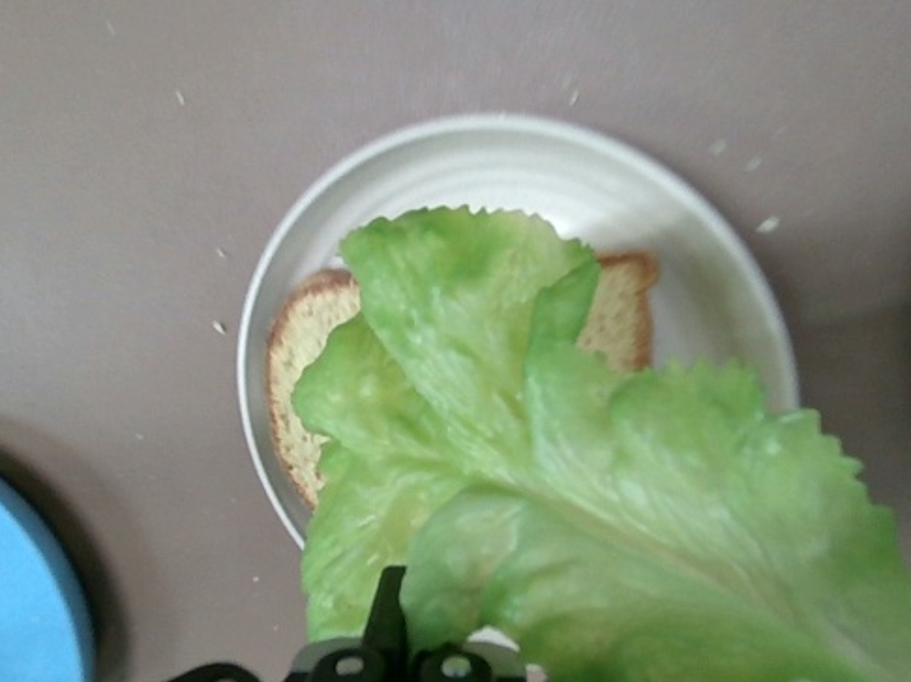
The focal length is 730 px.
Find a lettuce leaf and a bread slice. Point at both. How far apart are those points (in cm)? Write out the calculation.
Lettuce leaf: at (582, 518), depth ≈ 12.1 cm
Bread slice: at (291, 345), depth ≈ 27.3 cm
Offset in the image plane ≈ 9.1 cm
Depth offset = 27.3 − 12.1 = 15.2 cm
Distance = √(offset in the image plane² + depth offset²) = √(9.1² + 15.2²) = 17.7 cm
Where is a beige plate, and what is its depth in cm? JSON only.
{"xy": [705, 263], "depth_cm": 22.5}
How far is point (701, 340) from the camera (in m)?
0.237
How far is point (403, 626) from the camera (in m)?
0.134
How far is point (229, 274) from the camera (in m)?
0.303
